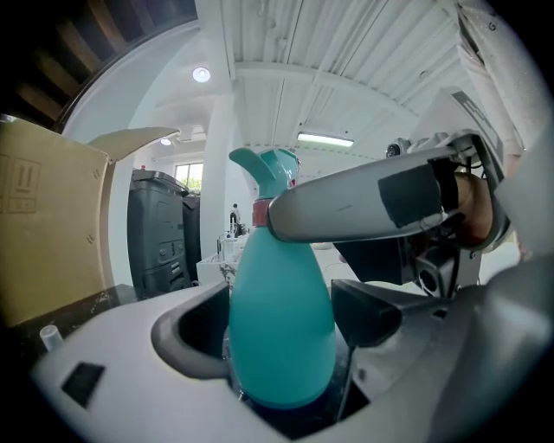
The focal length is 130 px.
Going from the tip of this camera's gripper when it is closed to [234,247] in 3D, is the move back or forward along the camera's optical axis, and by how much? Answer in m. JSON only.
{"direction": "forward", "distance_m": 0.837}

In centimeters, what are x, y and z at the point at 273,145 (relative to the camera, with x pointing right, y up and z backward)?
(-13.8, 171.6, -282.2)

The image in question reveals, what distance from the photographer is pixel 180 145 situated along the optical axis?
465.8cm

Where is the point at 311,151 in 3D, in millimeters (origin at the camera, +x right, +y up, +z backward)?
(799, 1676, -2998)

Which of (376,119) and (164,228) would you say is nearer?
(164,228)

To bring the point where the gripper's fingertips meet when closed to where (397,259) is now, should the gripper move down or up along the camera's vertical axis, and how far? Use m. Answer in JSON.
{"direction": "up", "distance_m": 0.020}

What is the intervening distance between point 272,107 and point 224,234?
2089mm

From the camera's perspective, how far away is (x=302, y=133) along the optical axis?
1988 mm

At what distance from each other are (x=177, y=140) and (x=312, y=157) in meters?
5.719

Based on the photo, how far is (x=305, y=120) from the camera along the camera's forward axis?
2022 mm

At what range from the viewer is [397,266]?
0.085 m

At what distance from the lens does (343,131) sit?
7.414 feet

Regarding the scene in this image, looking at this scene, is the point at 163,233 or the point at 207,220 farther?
the point at 207,220

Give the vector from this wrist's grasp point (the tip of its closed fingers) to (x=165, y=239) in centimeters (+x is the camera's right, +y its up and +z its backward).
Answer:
(-73.3, -7.6, -57.0)

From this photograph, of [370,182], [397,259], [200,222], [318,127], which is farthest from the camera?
[318,127]

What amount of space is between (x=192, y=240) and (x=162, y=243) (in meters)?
0.484

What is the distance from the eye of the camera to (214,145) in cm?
112.0

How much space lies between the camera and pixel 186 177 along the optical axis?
5296 mm

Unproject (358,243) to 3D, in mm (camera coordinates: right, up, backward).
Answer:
(63, -20, -94)

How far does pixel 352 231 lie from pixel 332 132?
10.166 feet

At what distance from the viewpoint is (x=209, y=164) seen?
110.3 centimetres

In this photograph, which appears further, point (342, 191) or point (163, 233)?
point (163, 233)

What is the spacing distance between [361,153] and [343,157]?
0.553m

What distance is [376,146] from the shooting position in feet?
8.526

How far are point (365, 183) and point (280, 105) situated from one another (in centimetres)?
241.7

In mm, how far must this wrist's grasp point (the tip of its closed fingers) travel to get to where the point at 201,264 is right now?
648

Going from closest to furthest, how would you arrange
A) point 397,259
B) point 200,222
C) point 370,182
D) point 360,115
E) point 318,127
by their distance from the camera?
point 370,182
point 397,259
point 200,222
point 360,115
point 318,127
